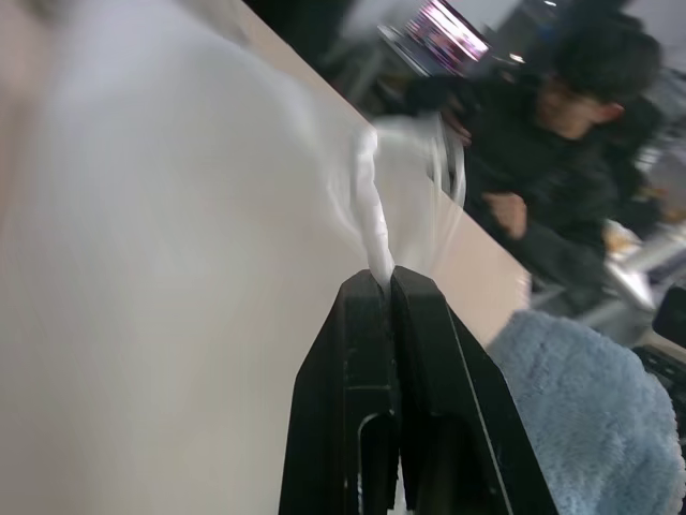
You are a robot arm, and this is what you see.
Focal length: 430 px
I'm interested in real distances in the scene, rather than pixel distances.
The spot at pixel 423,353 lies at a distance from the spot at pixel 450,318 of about 1.1 cm.
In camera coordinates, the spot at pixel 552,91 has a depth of 91.8 cm.
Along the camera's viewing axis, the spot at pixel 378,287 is 8.5 cm out.
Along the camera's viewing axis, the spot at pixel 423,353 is 6.4 cm out.
